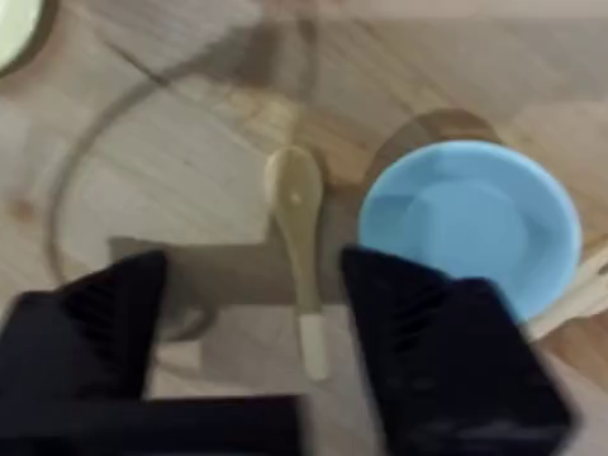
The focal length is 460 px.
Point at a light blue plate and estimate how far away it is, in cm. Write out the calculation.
Pixel: (468, 210)
Edges: (384, 172), (577, 264)
Span in the image = √((577 − 384)² + (264 − 172)²) = 214 px
True span ≈ 8.6 cm
Depth = focal length × true span ÷ span in the image = 460 × 8.6 ÷ 214 = 18.5 cm
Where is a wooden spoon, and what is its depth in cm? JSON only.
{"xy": [293, 181], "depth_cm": 19.7}
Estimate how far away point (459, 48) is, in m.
0.180
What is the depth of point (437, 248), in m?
0.199
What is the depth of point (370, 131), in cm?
19.1
